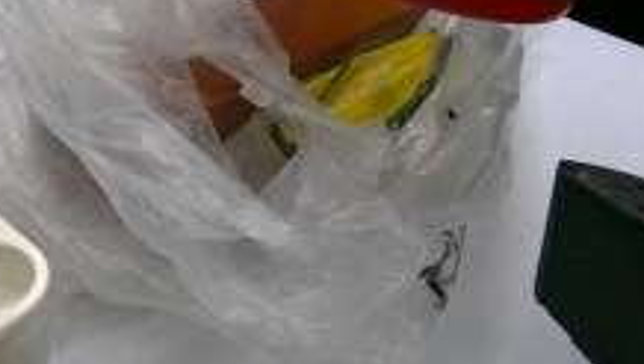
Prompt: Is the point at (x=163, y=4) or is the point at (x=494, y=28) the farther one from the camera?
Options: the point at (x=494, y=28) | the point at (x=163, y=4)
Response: the point at (x=494, y=28)

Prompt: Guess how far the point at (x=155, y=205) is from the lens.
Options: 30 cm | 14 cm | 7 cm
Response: 14 cm

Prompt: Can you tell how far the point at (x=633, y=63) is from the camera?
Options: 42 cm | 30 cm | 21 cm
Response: 42 cm

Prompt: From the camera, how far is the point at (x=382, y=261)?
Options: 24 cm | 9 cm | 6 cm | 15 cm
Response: 15 cm

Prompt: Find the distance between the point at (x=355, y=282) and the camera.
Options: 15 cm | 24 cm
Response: 15 cm

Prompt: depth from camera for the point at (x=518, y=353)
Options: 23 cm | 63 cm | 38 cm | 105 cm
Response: 23 cm

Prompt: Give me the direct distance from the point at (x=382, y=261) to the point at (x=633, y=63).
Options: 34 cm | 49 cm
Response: 34 cm

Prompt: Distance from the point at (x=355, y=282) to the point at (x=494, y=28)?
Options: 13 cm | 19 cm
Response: 19 cm

